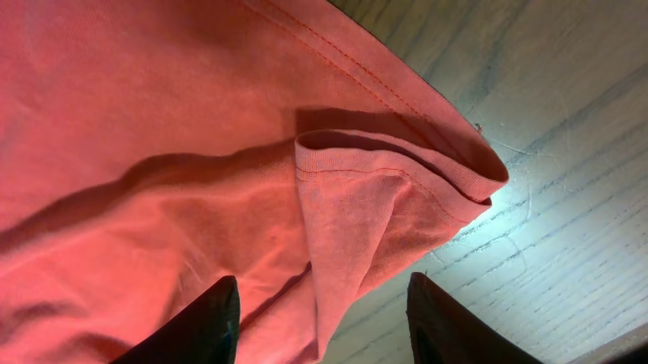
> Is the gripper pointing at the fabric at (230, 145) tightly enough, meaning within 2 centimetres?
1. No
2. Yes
1. No
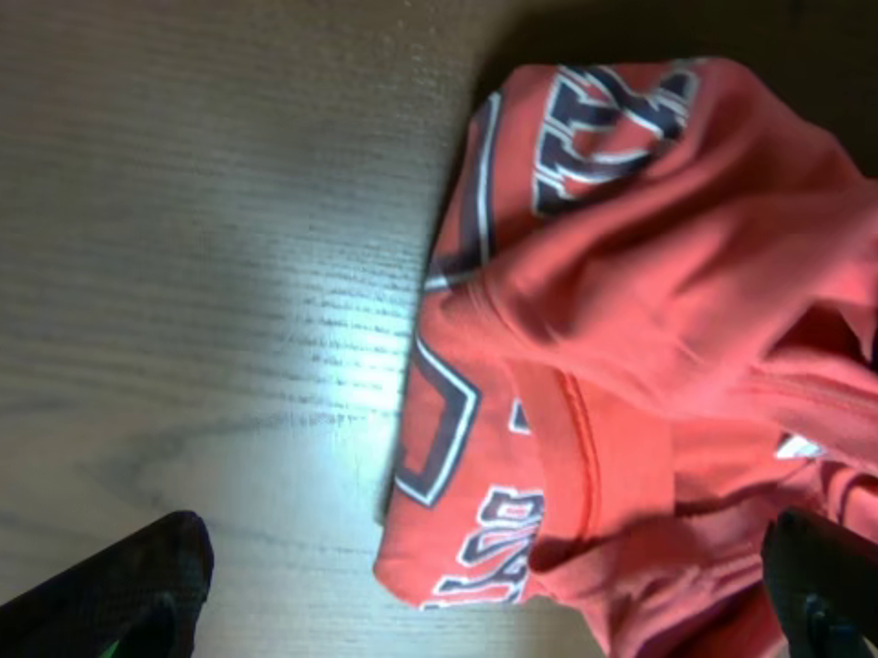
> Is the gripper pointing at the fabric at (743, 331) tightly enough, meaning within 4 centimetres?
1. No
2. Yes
1. No
